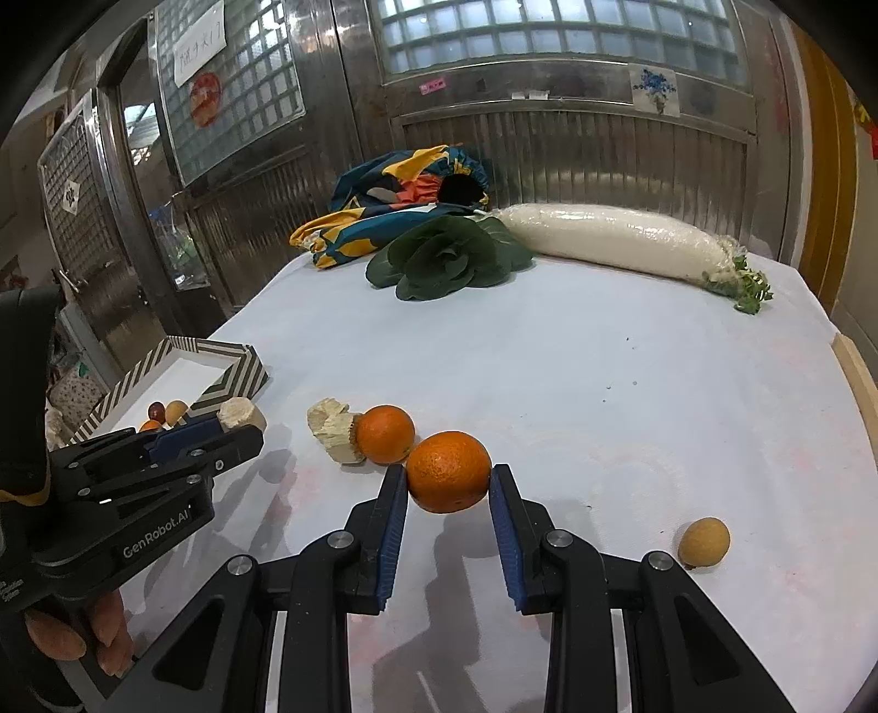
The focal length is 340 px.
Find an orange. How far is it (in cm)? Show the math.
Location: (449, 466)
Opposite edges: (445, 431), (453, 512)
Size in pixels = sqrt((453 - 445)^2 + (512 - 431)^2) = 81 px
True size: about 3.0 cm
Distance = focal length * true size / size in pixels = 340 * 3.0 / 81 = 12.6 cm
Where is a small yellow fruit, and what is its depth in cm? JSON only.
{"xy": [705, 541], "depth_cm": 10.1}
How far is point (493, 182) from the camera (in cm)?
50.5
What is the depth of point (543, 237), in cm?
34.1
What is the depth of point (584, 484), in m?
0.157
